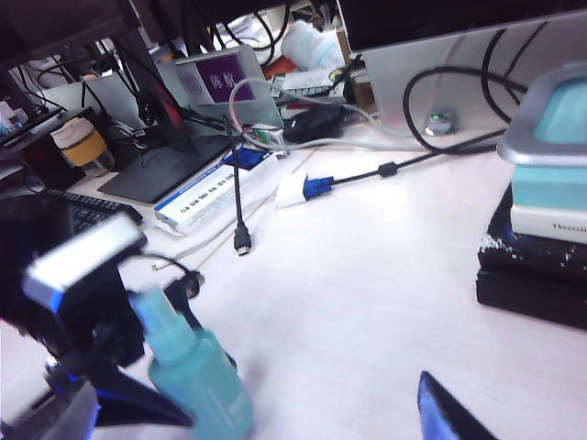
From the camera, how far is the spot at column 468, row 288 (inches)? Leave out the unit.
13.7
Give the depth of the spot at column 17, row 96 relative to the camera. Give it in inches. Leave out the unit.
40.5
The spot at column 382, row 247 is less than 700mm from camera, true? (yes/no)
yes
